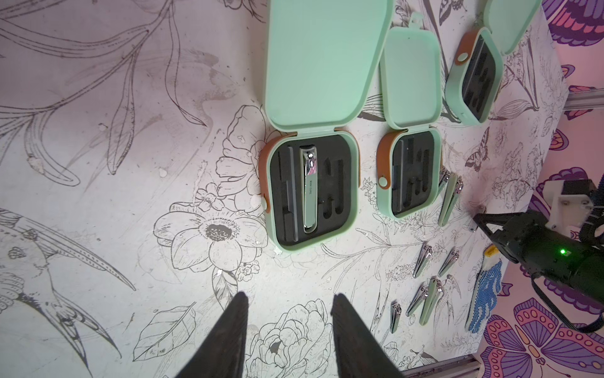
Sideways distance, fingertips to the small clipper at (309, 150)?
About 1.7 cm right, I think.

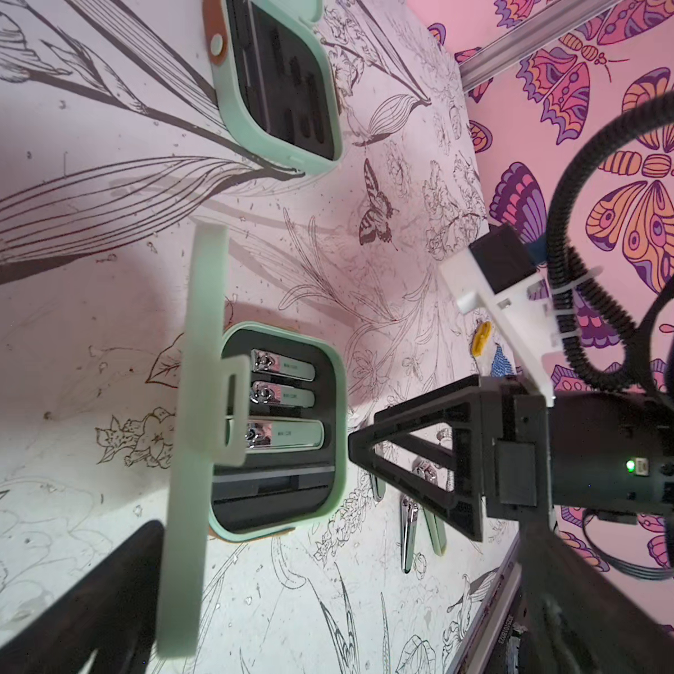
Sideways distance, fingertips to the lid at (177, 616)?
About 3.1 cm left, I think.

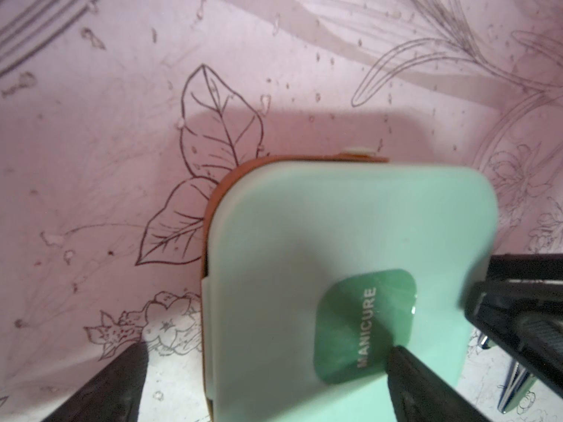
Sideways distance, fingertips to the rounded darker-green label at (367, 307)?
About 3.4 cm right, I think.

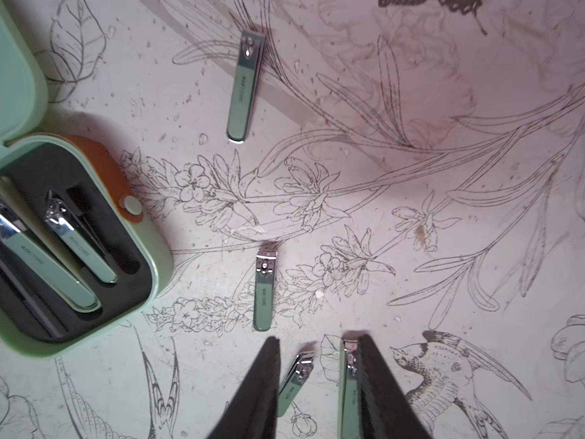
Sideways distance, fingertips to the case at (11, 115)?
About 17.2 cm left, I think.

